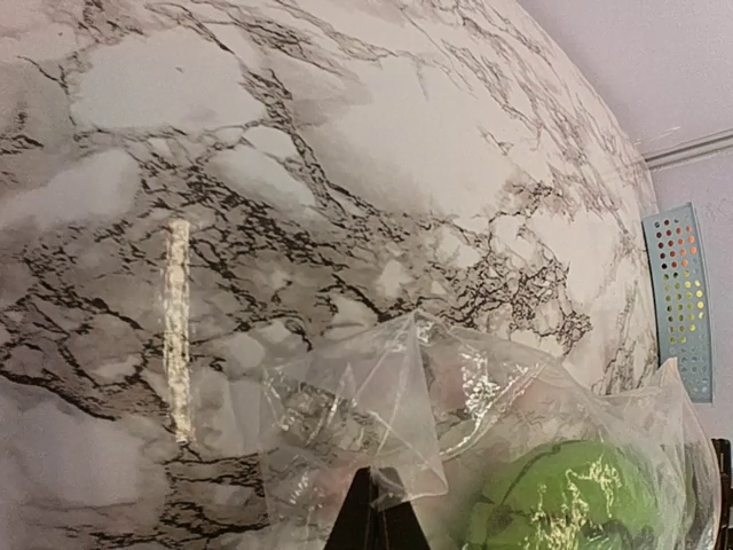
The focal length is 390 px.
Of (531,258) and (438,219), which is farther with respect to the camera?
(531,258)

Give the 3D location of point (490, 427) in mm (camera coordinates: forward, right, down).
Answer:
(146, 48, 59)

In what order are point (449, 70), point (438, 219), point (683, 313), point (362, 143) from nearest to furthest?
1. point (362, 143)
2. point (438, 219)
3. point (449, 70)
4. point (683, 313)

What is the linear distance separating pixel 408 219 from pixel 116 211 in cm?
10.1

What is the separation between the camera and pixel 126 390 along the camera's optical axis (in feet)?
0.251

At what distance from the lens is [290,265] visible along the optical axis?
11.0 centimetres

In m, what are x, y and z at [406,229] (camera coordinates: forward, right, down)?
(0.143, 0.012, -0.020)

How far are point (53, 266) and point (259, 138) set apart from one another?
70mm

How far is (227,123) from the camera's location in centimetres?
10.3

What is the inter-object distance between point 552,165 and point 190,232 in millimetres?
250

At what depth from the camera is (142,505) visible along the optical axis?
72 mm

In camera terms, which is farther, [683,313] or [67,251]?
[683,313]

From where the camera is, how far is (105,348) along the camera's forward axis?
0.075 m

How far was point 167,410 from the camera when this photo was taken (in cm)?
8.2

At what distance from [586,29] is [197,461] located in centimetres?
52.9

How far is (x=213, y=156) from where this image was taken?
0.099 metres

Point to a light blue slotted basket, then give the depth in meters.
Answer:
(678, 298), 0.421 meters

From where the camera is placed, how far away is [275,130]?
0.113 metres
